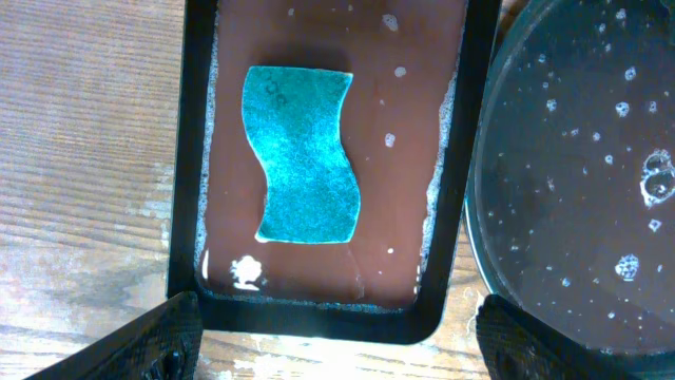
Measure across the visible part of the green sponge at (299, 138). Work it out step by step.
True span ≈ 11.5 cm
Endpoints: (295, 68), (307, 243)
Span in pixels = √((307 − 295)² + (243 − 68)²) = 175 px
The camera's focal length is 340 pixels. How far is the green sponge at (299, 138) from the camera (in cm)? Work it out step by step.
Distance from the camera = focal length × true span ÷ span in pixels = 340 × 11.5 ÷ 175 = 22.3 cm
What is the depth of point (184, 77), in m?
0.21
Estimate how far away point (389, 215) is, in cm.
26.0
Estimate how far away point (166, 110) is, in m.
0.24
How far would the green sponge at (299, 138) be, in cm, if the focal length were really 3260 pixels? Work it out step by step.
Distance from the camera = focal length × true span ÷ span in pixels = 3260 × 11.5 ÷ 175 = 214.2 cm
